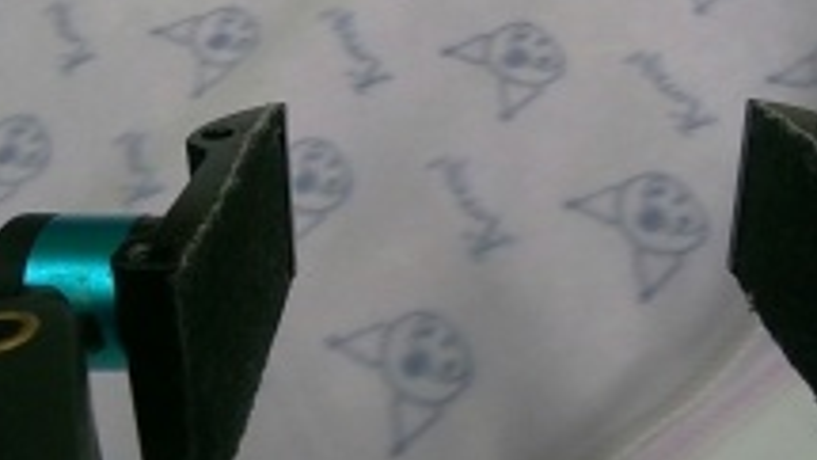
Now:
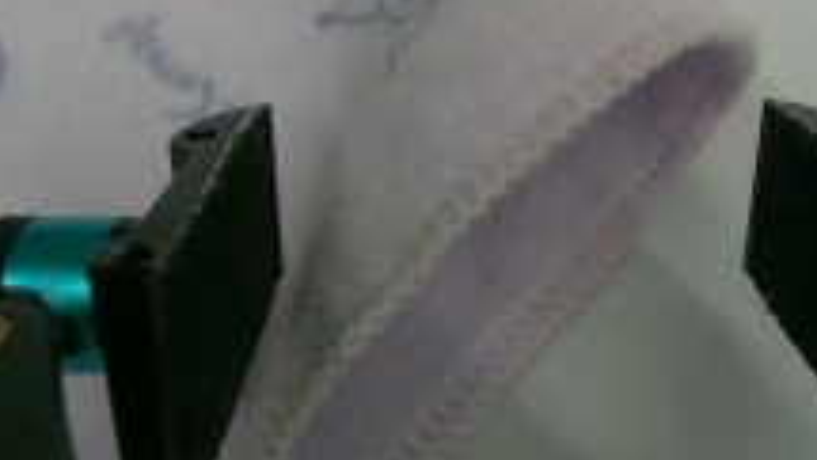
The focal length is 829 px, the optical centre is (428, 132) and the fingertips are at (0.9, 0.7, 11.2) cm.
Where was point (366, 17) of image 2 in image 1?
[806, 83]
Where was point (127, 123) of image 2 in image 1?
[641, 112]
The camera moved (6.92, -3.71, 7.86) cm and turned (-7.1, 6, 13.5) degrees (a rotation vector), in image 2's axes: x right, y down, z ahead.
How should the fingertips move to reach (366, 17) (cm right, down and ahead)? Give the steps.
In image 1: (806, 83)
Lens distortion: small
Without the rotation = (806, 83) rotated by (7.1, -6, -13.5) degrees = (680, -92)
Disparity in x = 680 - 366 = 314 px
Pixels from centre = 680 - 428 = 252 px
Depth = (focal length * move right - pixels from centre * move ahead) / disparity = (829 * 6.92 - 252 * 7.86) / 314 = (5736.68 - 1980.72) / 314 = 3755.96 / 314 = 12.0 cm
Right of the camera = (x - centre x) * depth / focal length = (366 - 428) * 12.0 / 829 = -0.9 cm
Down from the camera = (y - centre y) * depth / focal length = (17 - 132) * 12.0 / 829 = -1.7 cm
From the fingertips = (right, down, depth) - fingertips = (-0.9, -1.7, 12.0) - (0.9, 0.7, 11.2) = (-1.8, -2.4, 0.8) cm
Between the fingers? no
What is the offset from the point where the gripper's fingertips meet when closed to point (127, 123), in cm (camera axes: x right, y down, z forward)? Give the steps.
In image 1: (641, 112)
Lens distortion: small
Without the rotation = (641, 112) rotated by (7.1, -6, -13.5) degrees = (531, -28)
Disparity in x = 531 - 127 = 404 px
Pixels from centre = 531 - 428 = 103 px
Depth = (focal length * move right - pixels from centre * move ahead) / disparity = (829 * 6.92 - 103 * 7.86) / 404 = (5736.68 - 809.58) / 404 = 4927.1 / 404 = 12.2 cm
Right of the camera = (x - centre x) * depth / focal length = (127 - 428) * 12.2 / 829 = -4.4 cm
Down from the camera = (y - centre y) * depth / focal length = (123 - 132) * 12.2 / 829 = -0.1 cm
From the fingertips = (right, down, depth) - fingertips = (-4.4, -0.1, 12.2) - (0.9, 0.7, 11.2) = (-5.3, -0.8, 1.0) cm
Between the fingers? no
